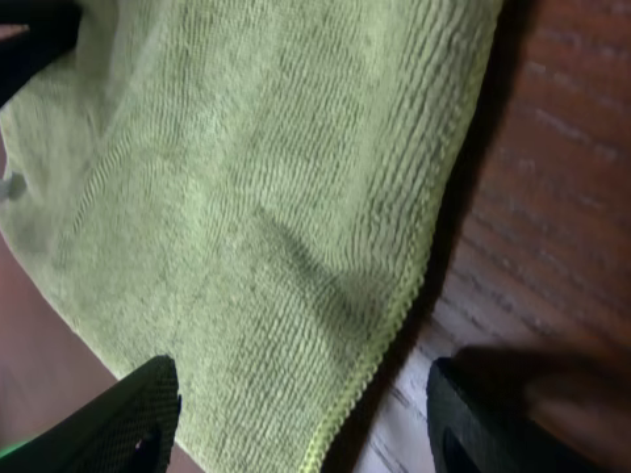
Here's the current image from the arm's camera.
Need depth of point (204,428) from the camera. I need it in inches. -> Roughly 5.7 inches.
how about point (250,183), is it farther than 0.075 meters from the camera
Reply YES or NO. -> YES
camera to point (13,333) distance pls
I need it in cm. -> Maybe 33.3 centimeters.
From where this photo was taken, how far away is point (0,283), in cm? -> I'd estimate 34.8 centimeters.
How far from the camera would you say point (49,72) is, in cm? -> Around 22.5 centimeters.
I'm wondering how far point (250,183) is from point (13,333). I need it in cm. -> Roughly 31.6 centimeters in a straight line.
